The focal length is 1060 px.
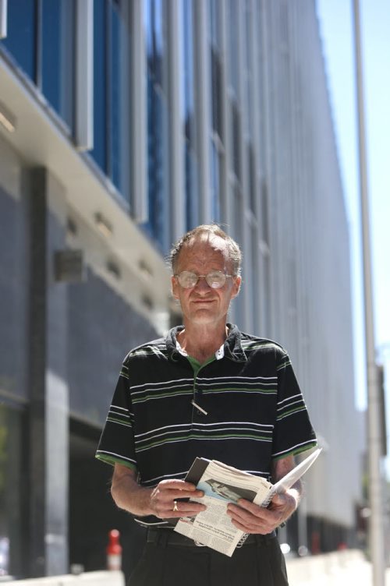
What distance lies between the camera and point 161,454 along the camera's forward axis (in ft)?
10.8

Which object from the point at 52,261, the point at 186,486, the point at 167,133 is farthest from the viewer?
the point at 167,133

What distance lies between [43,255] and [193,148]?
8.50 meters

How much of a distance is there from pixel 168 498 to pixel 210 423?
0.95 ft

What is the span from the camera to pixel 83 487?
20.0 metres

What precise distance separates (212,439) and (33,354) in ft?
34.8

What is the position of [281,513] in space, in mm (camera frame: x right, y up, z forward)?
(253, -648, 3121)

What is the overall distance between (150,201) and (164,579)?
1528 centimetres

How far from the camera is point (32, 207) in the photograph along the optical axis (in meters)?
14.0

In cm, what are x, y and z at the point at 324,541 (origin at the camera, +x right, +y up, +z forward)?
(688, -1327, 5672)

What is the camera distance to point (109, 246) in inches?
719

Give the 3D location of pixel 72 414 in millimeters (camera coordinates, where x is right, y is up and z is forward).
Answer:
(-1764, -1764, 15383)

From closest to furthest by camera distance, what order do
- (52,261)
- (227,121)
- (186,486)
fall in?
(186,486) < (52,261) < (227,121)

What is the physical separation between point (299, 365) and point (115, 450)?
125ft

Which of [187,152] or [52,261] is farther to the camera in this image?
[187,152]

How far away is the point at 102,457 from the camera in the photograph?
11.0 feet

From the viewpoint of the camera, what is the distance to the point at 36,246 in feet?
46.1

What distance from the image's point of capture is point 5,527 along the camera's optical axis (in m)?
12.8

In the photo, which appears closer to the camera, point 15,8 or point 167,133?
point 15,8

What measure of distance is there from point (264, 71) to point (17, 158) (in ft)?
77.8

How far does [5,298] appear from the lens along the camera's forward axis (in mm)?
12695

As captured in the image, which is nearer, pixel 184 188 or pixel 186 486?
pixel 186 486

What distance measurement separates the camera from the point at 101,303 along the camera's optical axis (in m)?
17.4
